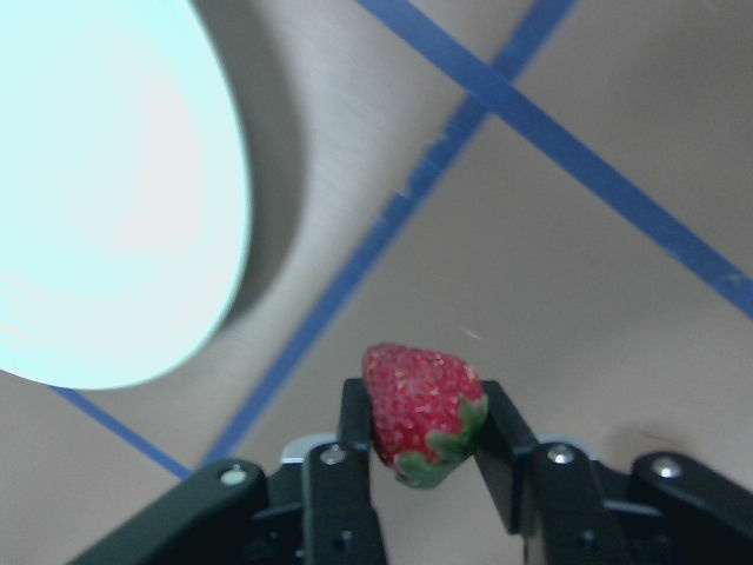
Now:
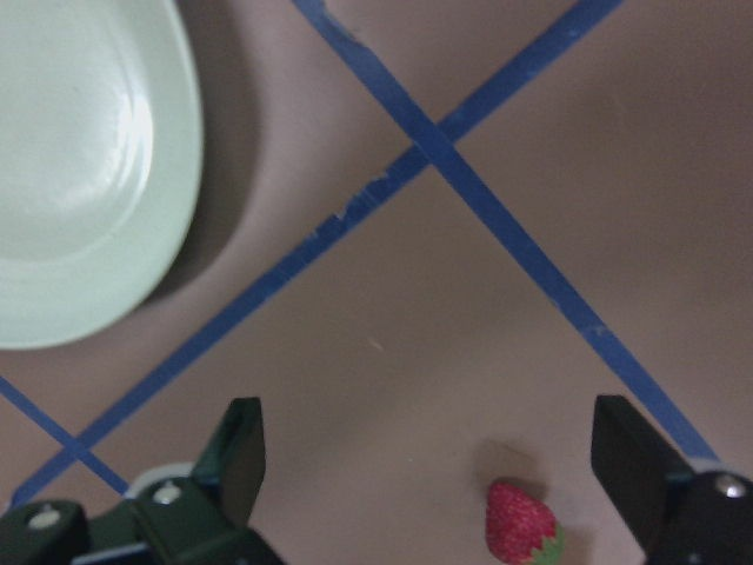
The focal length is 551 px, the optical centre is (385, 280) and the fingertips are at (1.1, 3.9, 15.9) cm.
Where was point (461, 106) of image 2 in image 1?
[513, 36]
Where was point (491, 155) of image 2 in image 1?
[561, 88]
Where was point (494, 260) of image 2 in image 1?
[587, 216]
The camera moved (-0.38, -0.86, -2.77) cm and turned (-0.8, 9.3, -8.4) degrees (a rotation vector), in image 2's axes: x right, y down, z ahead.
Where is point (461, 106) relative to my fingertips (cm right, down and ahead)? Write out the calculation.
In image 1: (513, 36)
Lens distortion: small
Without the rotation = (513, 36) rotated by (0.8, -9.3, 8.4) degrees = (456, 48)
Shift in y = 48 - 106 = -58 px
Pixels from centre = 48 - 280 = -232 px
Depth = (focal length * move down - pixels from centre * move ahead) / shift = (551 * (-0.86) - (-232) * (-2.77)) / (-58) = (-473.86 - 642.64) / (-58) = -1116.5 / (-58) = 19.2 cm
Right of the camera = (x - centre x) * depth / focal length = (461 - 385) * 19.2 / 551 = 2.6 cm
Down from the camera = (y - centre y) * depth / focal length = (106 - 280) * 19.2 / 551 = -6.1 cm
Offset = (right, down, depth) - fingertips = (2.6, -6.1, 19.2) - (1.1, 3.9, 15.9) = (1.5, -10.0, 3.3) cm
Between the fingers? no
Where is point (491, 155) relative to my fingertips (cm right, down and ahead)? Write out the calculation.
In image 1: (561, 88)
Lens distortion: small
Without the rotation = (561, 88) rotated by (0.8, -9.3, 8.4) degrees = (493, 108)
Shift in y = 108 - 155 = -47 px
Pixels from centre = 108 - 280 = -172 px
Depth = (focal length * move down - pixels from centre * move ahead) / shift = (551 * (-0.86) - (-172) * (-2.77)) / (-47) = (-473.86 - 476.44) / (-47) = -950.3 / (-47) = 20.2 cm
Right of the camera = (x - centre x) * depth / focal length = (491 - 385) * 20.2 / 551 = 3.9 cm
Down from the camera = (y - centre y) * depth / focal length = (155 - 280) * 20.2 / 551 = -4.6 cm
Offset = (right, down, depth) - fingertips = (3.9, -4.6, 20.2) - (1.1, 3.9, 15.9) = (2.8, -8.5, 4.3) cm
Between the fingers? no
